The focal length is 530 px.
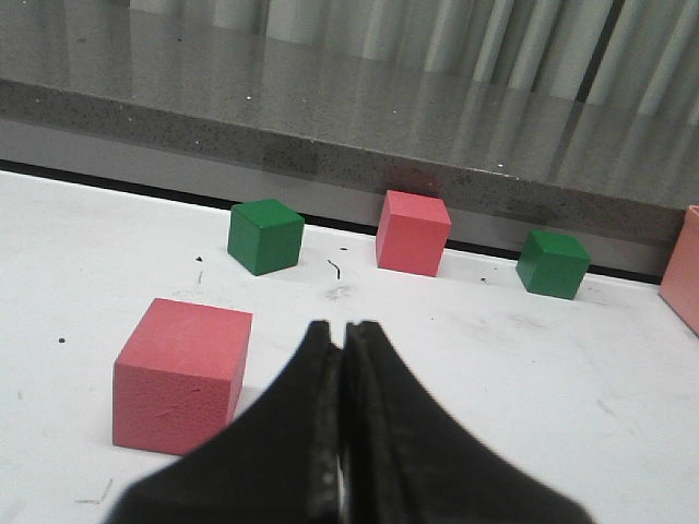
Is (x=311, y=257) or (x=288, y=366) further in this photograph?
(x=311, y=257)

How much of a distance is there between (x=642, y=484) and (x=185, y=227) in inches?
16.75

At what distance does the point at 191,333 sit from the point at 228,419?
5.2 centimetres

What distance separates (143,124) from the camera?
0.540 metres

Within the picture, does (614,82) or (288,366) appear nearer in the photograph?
(288,366)

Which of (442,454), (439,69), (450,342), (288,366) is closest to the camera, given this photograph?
(442,454)

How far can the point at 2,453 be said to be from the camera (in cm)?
27.6

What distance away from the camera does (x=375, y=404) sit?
8.5 centimetres

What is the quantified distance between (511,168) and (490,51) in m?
0.605

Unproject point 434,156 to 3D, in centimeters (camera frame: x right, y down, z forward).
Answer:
(8.9, -8.6, 56.8)

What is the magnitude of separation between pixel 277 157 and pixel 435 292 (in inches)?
8.28

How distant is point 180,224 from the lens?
1.728ft

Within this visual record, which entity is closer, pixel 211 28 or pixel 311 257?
pixel 311 257

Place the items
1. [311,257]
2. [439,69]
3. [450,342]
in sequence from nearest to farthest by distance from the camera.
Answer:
[450,342], [311,257], [439,69]

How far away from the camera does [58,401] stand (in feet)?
1.027

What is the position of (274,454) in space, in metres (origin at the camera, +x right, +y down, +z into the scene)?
(-0.009, 0.027, 0.067)

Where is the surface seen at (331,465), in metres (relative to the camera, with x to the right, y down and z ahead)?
(-0.002, 0.029, 0.068)

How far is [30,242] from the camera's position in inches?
17.71

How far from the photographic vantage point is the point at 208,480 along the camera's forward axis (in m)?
0.061

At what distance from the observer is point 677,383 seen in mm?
450

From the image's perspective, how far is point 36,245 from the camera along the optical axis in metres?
0.450

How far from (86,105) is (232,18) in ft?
2.062

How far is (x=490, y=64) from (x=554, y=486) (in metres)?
0.949
